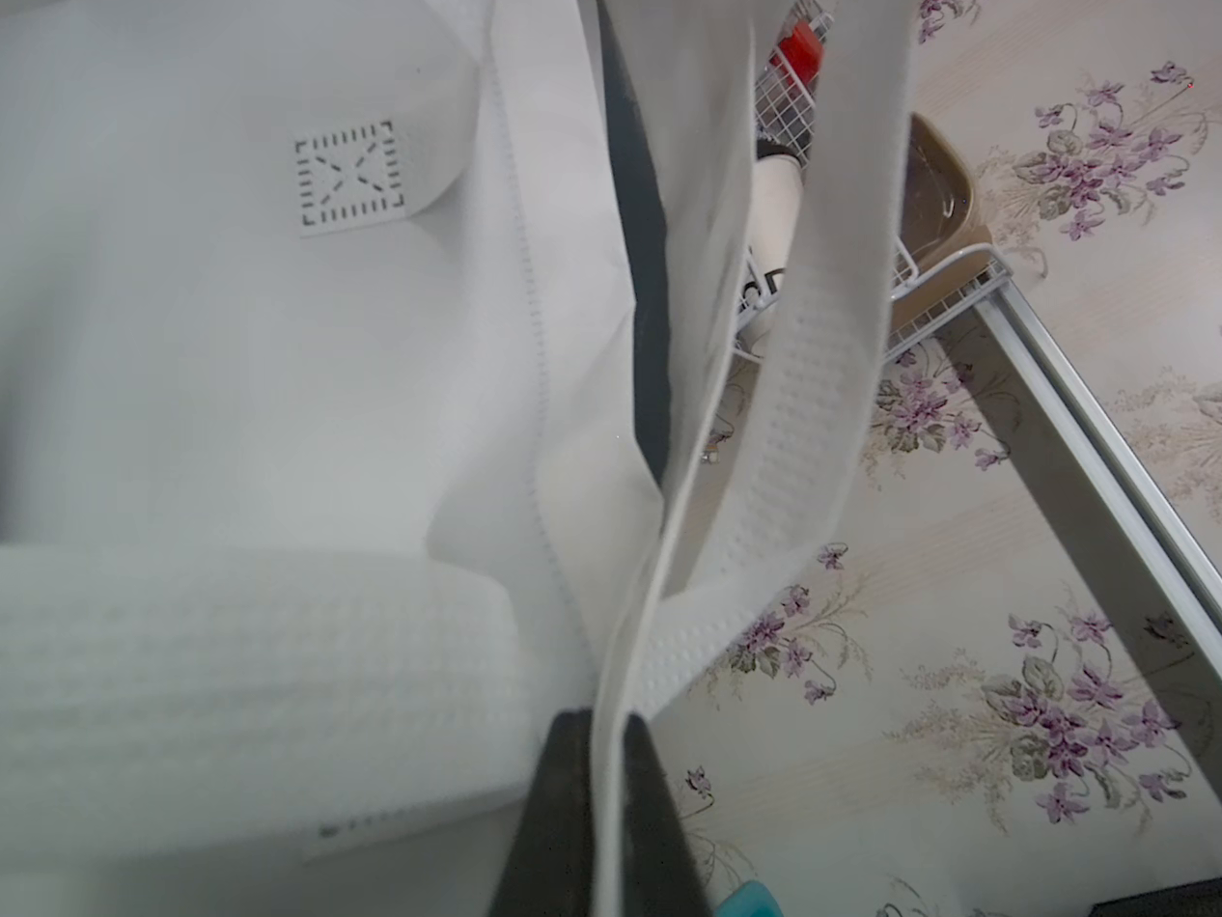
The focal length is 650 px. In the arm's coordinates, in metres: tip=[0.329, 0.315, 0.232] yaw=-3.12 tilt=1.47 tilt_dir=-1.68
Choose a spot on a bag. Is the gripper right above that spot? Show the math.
Bag: pixel (209, 339)
Going straight down, the gripper lands at: (590, 748)
Gap right in the image ≈ -0.068 m
Gap up in the image ≈ 0.054 m
Image right, in the arm's axes = (cos(yaw), sin(yaw)) = (cos(-3.12), sin(-3.12)) = (-1.000, -0.022)
Image up, in the arm's axes = (-sin(yaw), cos(yaw)) = (0.022, -1.000)
Move = gap right × image right + gap up × image up = -0.068 × (-1.000, -0.022) + 0.054 × (0.022, -1.000) = (0.069, -0.053) m
Goal = tip + move = (0.329, 0.315) + (0.069, -0.053) = (0.398, 0.262) m
Length of the move = √(0.069² + (-0.053)²) = 0.087 m
Lined up (within 0.02 m)? 0.087 ≥ 0.02, so no
